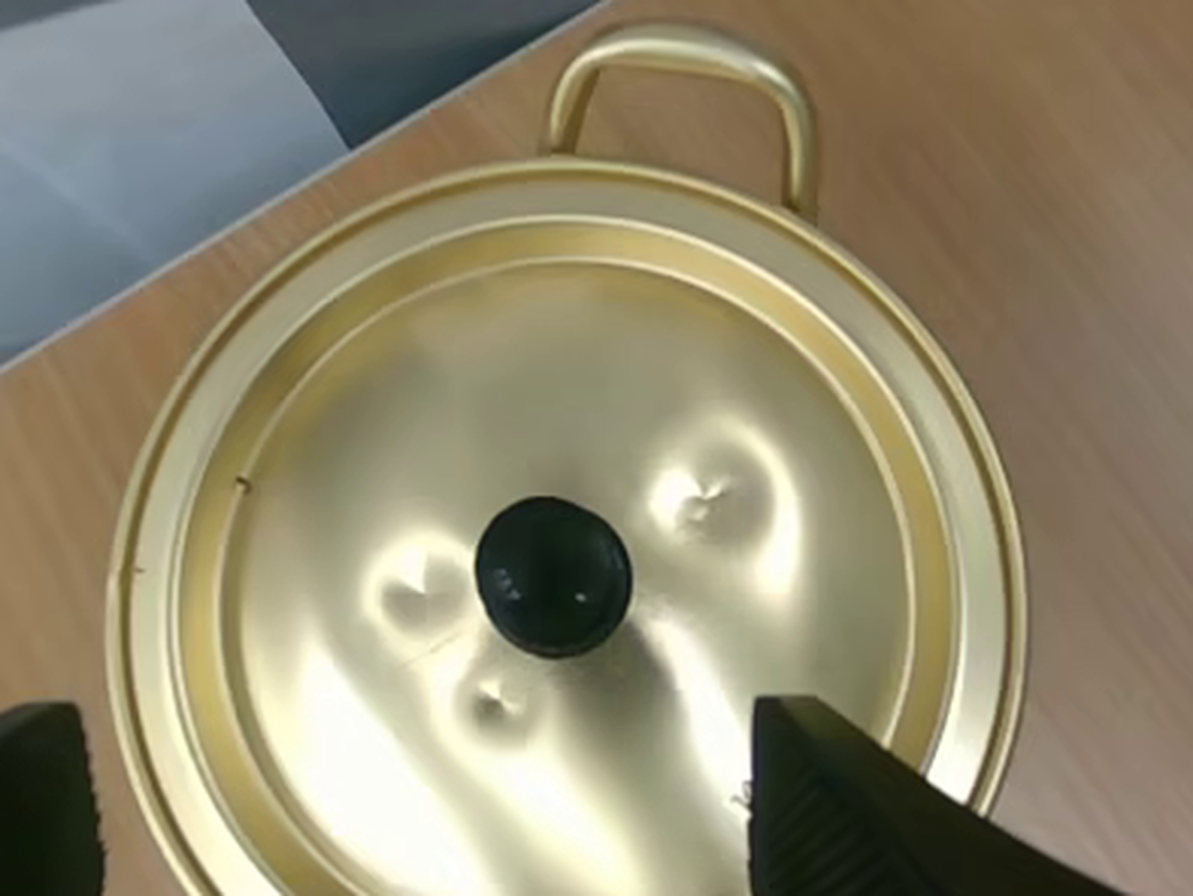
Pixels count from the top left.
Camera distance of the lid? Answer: 0.220 m
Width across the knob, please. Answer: 0.026 m
